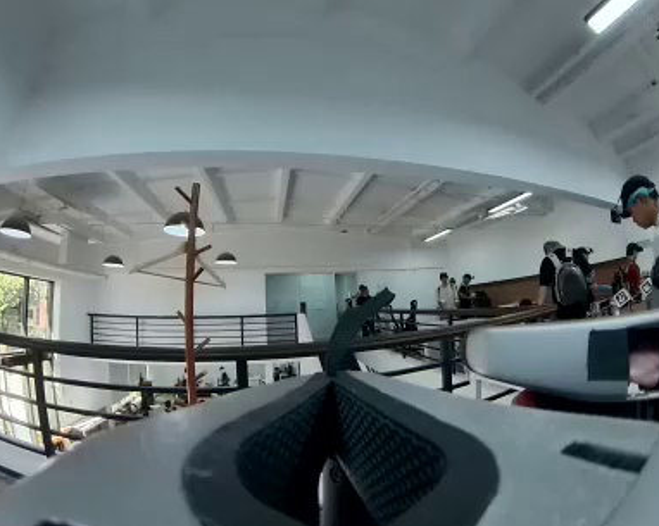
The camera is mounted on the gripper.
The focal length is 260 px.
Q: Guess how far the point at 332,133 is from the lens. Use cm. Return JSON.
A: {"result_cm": 170.1}
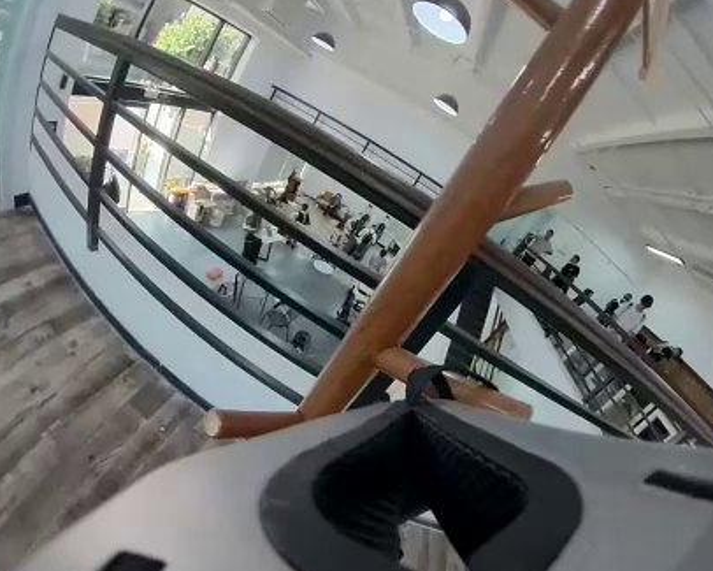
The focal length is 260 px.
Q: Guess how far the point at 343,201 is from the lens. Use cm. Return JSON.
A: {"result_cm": 617.0}
